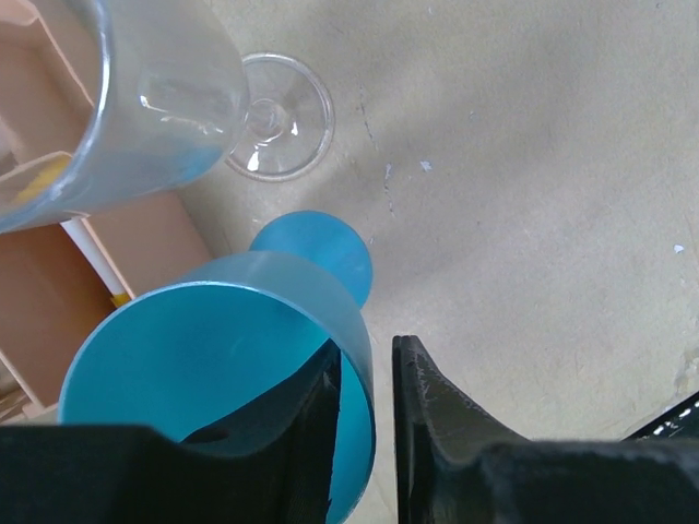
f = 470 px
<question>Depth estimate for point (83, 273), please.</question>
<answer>About 10.6 inches.</answer>
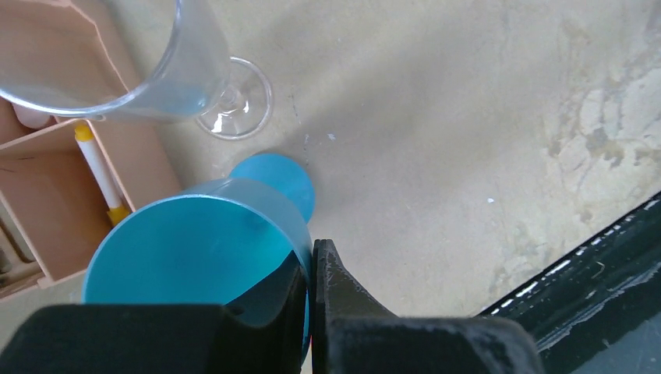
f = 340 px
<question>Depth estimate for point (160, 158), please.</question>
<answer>About 10.5 inches.</answer>
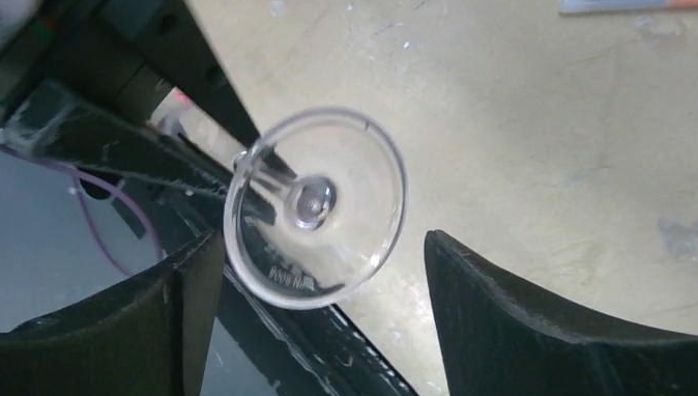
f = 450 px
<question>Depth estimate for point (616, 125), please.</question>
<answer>About 14.3 inches.</answer>
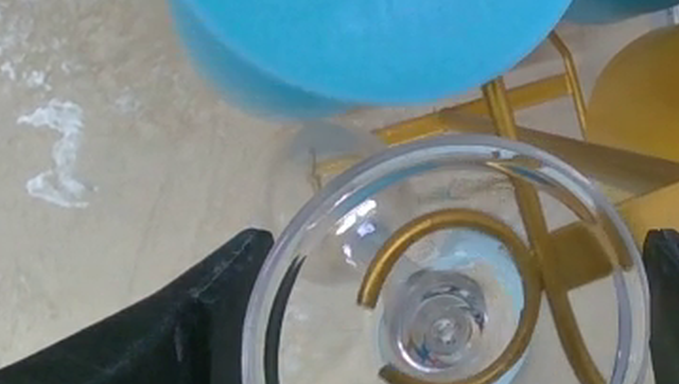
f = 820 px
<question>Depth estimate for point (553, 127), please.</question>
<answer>About 18.9 inches.</answer>
